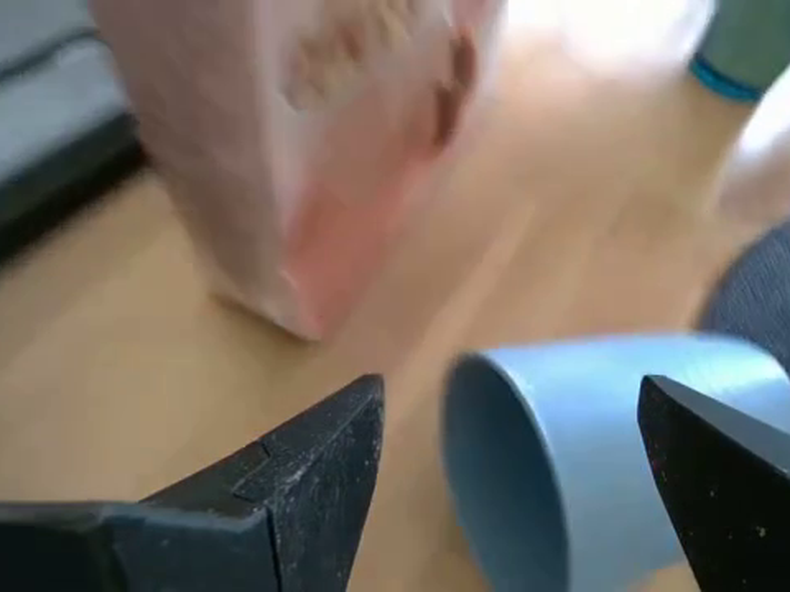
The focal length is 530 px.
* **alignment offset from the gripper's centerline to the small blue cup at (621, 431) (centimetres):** right by 3 and down by 2
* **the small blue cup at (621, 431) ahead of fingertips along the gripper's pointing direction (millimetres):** 19
